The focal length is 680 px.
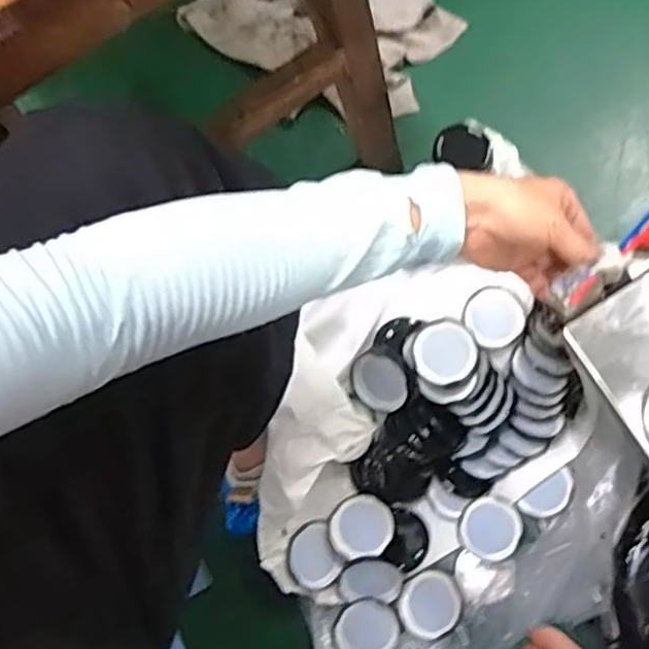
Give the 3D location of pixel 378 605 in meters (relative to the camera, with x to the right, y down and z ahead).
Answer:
(0.058, 0.280, 0.673)

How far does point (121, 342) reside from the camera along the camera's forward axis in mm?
321

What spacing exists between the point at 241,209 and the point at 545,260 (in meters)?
0.221

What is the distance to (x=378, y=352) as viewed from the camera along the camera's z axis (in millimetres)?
677

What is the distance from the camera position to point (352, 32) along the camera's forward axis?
1.716 ft

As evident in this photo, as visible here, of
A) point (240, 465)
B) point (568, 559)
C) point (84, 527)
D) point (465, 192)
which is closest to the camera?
point (465, 192)

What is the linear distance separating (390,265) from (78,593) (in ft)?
0.858

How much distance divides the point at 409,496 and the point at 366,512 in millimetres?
49

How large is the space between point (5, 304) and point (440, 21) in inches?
27.53

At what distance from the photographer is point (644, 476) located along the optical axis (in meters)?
0.604

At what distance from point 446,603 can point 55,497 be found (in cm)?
39.8

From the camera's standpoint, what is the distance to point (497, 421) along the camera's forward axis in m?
0.645

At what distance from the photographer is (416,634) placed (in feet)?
2.141

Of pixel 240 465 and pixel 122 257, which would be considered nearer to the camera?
pixel 122 257

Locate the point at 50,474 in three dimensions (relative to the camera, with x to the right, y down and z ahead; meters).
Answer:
(-0.153, 0.087, 0.428)

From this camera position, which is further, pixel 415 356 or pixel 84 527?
pixel 415 356

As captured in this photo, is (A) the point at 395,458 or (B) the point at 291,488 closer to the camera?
(B) the point at 291,488

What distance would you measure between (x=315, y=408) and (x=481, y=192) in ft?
0.906

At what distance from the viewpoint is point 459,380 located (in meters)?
0.644

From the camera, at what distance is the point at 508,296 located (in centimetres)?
67.5

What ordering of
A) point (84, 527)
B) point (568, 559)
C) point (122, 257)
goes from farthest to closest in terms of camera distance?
point (568, 559)
point (84, 527)
point (122, 257)

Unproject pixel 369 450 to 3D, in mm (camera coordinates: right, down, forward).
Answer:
(50, 127, 683)

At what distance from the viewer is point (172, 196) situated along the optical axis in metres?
0.345
